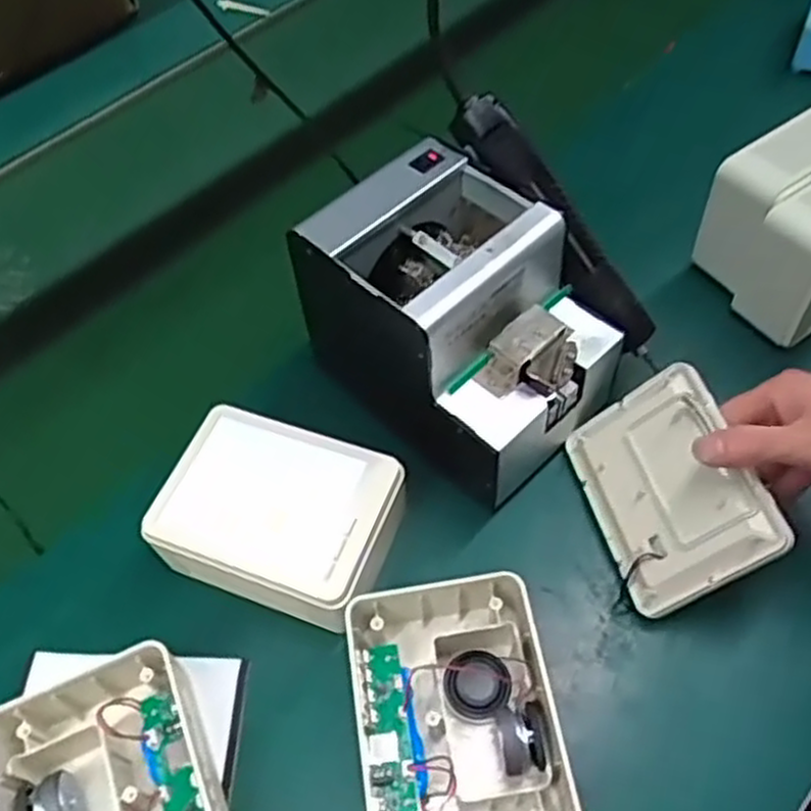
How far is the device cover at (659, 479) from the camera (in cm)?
49.0
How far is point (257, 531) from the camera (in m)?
0.484
